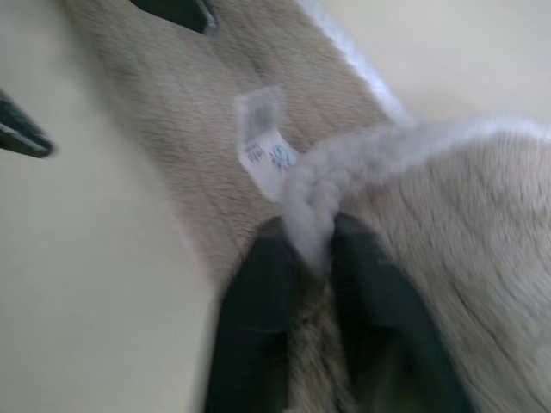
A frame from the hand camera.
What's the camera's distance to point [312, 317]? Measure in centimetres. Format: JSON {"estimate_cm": 8.3}
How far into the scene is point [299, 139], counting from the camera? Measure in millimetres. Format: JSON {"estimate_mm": 124}
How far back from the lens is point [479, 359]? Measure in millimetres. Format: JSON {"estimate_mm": 75}
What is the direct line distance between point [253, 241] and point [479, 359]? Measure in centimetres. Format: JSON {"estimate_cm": 5.7}
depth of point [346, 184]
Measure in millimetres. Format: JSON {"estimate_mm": 96}
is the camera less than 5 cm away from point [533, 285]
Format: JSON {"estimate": false}
